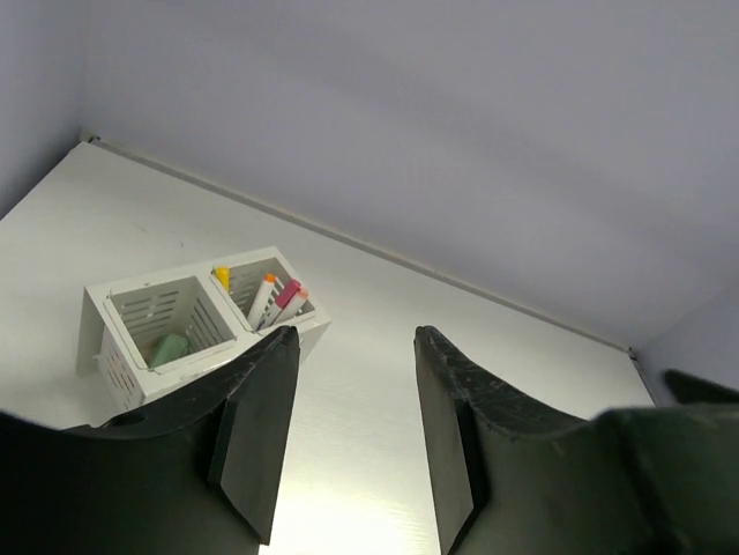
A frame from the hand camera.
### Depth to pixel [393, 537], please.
Roughly 46.1 centimetres.

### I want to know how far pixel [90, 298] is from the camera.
Roughly 35.3 centimetres.

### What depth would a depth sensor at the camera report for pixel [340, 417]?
Roughly 52.9 centimetres.

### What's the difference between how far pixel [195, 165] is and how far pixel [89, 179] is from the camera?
Roughly 12.9 centimetres.

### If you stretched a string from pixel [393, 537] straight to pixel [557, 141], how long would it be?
Roughly 60.0 centimetres.

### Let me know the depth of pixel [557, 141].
Roughly 70.0 centimetres.

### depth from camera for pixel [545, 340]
Roughly 86.6 centimetres.

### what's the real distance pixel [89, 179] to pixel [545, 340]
Roughly 79.7 centimetres.

